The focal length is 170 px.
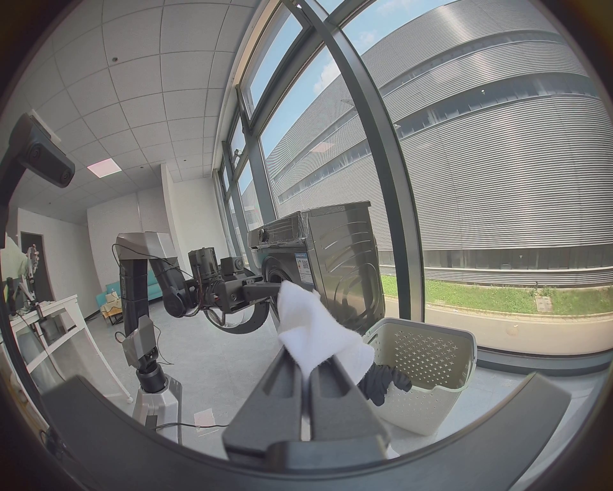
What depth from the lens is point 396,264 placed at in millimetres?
688

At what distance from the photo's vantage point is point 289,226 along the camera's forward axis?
523mm

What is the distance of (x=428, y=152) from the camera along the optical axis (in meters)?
0.532

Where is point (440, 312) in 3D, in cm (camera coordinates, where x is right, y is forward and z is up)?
(64.8, 63.8, -33.2)

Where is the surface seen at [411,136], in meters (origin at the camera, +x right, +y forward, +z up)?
(0.451, 0.561, 0.466)

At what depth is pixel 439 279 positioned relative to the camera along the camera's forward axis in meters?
0.625

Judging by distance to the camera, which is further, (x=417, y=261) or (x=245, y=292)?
(x=417, y=261)

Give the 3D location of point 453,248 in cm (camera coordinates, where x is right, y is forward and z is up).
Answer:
(61.2, 55.2, -1.9)

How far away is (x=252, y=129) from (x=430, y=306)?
2212mm

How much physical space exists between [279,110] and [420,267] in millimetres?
1650

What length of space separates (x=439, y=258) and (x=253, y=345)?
1.353 metres

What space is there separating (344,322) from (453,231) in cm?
57.9

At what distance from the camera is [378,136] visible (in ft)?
1.905

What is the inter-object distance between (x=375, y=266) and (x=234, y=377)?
1.092 m

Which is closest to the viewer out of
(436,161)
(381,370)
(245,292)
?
(245,292)

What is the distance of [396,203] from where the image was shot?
612mm

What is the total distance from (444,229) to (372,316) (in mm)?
498

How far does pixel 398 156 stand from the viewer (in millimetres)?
618

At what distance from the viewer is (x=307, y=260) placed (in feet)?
1.711

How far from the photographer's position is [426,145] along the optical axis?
528 millimetres

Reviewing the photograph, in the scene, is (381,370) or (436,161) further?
(436,161)

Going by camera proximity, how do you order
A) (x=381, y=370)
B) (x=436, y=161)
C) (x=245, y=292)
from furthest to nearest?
(x=436, y=161) → (x=381, y=370) → (x=245, y=292)
